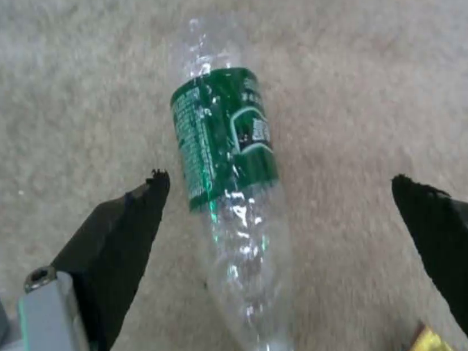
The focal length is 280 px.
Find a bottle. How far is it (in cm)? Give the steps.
Position in the image: (236, 194)
Edge pixels: (188, 199), (280, 183)
Apparent size = √((280 - 188)² + (199 - 183)²) = 93 px
Real size ≈ 6.0 cm
Distance from the camera = focal length · real size / apparent size = 280 · 6.0 / 93 = 18.1 cm
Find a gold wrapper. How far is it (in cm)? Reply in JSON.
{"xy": [428, 348], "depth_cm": 21.2}
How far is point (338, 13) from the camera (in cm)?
25.8
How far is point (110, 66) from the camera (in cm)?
22.0
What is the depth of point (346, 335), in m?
0.211
